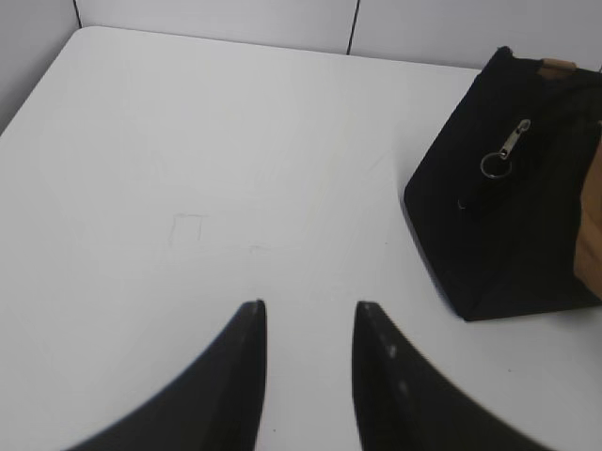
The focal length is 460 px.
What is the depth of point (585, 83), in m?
0.295
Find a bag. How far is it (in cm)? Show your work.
Pixel: (502, 197)
Edges: (503, 48), (503, 317)
Span in pixels = 317 − 48 = 269 px
Real span ≈ 22.0 cm
Depth = focal length × real span ÷ span in pixels = 460 × 22.0 ÷ 269 = 37.6 cm
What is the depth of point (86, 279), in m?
0.380
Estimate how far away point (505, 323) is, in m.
0.412
